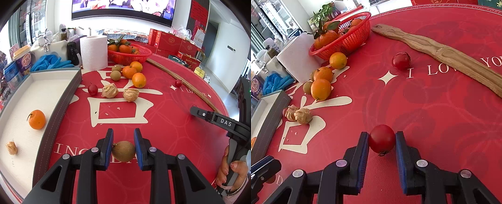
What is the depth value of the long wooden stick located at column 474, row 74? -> Somewhere near 4.9in.
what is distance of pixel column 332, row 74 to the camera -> Maybe 10.1in.
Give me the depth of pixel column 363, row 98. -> About 7.5in from the camera.
